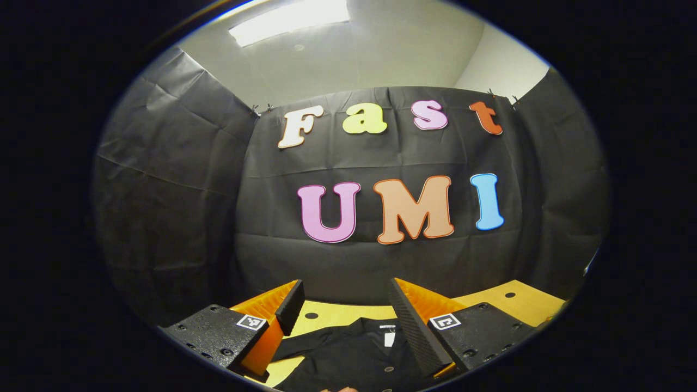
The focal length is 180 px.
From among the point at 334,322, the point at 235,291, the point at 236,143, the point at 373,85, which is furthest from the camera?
the point at 373,85

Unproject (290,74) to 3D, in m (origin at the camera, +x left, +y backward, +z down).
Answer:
(0.789, -1.683, -1.910)

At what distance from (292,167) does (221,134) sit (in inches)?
19.51

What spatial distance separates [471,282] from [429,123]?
864 mm

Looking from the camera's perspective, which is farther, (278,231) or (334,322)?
(278,231)

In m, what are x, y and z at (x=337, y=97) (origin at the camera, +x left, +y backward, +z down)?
(0.065, -0.906, -0.707)

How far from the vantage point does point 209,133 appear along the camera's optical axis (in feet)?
2.01

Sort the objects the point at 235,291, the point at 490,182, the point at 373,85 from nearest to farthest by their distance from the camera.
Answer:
the point at 490,182 < the point at 235,291 < the point at 373,85

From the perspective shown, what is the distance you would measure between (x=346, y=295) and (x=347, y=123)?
37.13 inches

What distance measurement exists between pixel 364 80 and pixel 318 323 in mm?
2734

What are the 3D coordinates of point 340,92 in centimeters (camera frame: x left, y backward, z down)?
(5.3, -91.9, -77.3)

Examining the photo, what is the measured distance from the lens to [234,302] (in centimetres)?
64.5

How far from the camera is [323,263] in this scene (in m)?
0.69

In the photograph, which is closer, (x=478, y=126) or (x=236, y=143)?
(x=478, y=126)

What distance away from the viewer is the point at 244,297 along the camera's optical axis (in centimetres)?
72.3

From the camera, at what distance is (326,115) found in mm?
887

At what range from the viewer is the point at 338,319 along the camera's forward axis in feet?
1.67

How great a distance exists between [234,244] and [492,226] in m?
1.33

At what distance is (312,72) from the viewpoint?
5.529 feet

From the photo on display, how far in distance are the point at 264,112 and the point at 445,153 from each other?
129.5 centimetres

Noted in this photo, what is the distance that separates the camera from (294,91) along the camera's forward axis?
2056 mm

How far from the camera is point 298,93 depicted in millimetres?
2121

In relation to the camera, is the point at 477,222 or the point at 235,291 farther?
the point at 235,291
